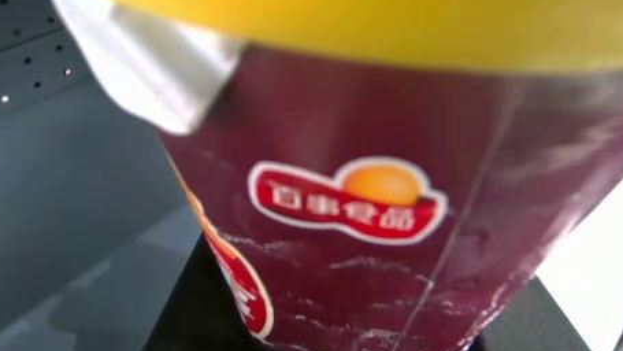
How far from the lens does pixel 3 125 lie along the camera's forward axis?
0.354 metres

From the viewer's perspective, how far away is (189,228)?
0.337 meters

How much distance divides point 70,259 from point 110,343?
6.5 cm

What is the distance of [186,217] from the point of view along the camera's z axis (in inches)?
13.45

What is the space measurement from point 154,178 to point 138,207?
0.028 meters

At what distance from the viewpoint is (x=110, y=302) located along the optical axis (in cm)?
29.5

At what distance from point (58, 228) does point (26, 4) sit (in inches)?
6.35

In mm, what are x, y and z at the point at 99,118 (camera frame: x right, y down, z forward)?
(-176, -47, 376)

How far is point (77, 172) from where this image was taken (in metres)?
0.344

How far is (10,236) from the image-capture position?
1.002 feet

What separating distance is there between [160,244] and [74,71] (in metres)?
0.177

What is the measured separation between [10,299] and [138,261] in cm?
7.8

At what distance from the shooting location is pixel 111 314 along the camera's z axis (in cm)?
29.1

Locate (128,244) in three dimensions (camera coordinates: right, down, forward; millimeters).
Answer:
(-129, 48, 320)

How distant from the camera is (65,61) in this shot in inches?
14.65

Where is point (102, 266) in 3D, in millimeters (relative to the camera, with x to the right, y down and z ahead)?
(-141, 61, 307)

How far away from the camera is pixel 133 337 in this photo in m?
0.285
